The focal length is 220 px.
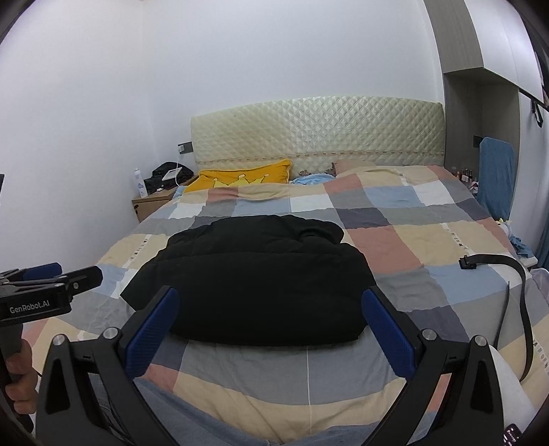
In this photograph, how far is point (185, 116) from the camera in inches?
57.43

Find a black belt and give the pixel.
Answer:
(523, 298)

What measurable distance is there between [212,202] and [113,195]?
2.797 ft

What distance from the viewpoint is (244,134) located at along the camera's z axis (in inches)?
52.78

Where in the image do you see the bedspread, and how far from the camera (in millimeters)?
(413, 239), 626 millimeters

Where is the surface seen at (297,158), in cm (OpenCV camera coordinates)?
(14.6, -40.7, 133.4)

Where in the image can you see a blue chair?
(494, 176)

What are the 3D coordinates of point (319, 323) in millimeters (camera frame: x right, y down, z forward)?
(78, 170, 337)

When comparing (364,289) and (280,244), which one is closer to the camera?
(364,289)

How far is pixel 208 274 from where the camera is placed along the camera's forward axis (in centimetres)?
39.7

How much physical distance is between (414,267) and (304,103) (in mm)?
1109

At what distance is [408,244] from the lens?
23.82 inches

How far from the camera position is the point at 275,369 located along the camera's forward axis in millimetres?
329

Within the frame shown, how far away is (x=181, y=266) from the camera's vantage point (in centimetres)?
42.1

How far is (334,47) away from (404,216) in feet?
3.763

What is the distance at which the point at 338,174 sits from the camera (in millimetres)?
1151

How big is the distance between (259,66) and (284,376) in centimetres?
159.1

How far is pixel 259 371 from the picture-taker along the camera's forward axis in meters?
0.328

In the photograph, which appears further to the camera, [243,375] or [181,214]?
[181,214]

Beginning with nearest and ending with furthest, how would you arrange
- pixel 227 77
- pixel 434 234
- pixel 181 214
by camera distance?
pixel 434 234 < pixel 181 214 < pixel 227 77
